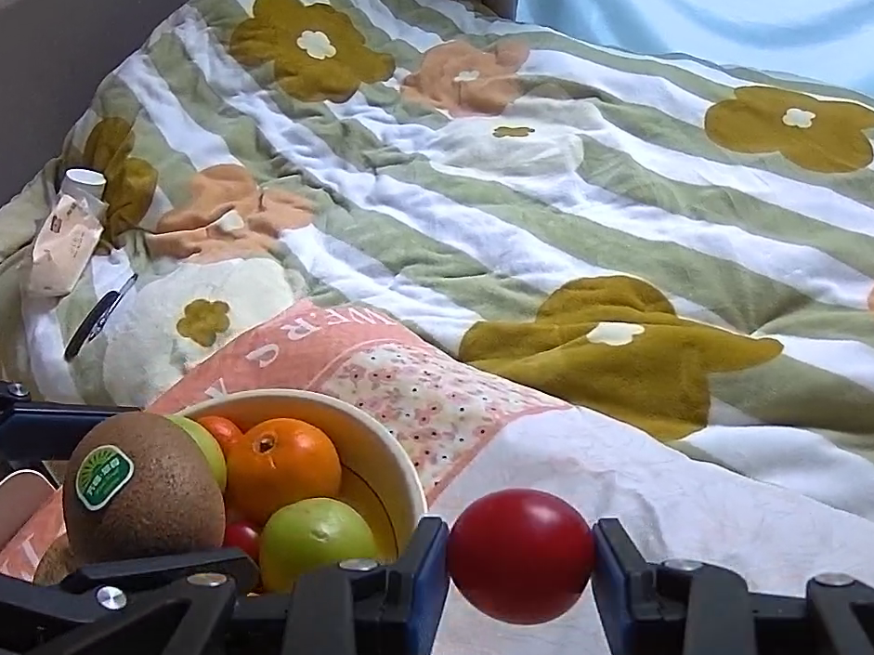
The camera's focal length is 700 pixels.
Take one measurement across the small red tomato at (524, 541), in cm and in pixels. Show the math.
Physical size: about 2.8 cm
Edge pixels: (496, 620), (543, 493)
Size in pixels = sqrt((543 - 496)^2 + (620 - 493)^2) = 135 px
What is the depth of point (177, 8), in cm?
117.8
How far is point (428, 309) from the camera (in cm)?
74.4
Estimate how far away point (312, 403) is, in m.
0.34
